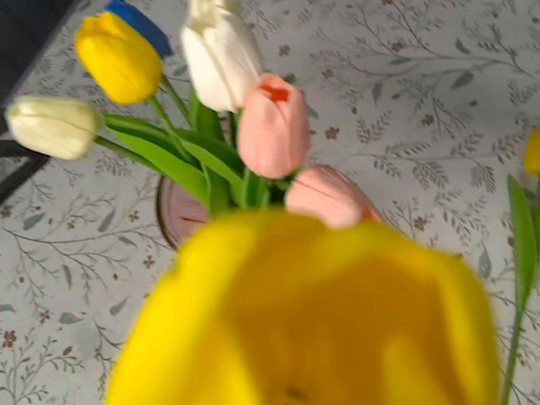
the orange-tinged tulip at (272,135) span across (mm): 32
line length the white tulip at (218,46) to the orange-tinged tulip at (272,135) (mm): 44
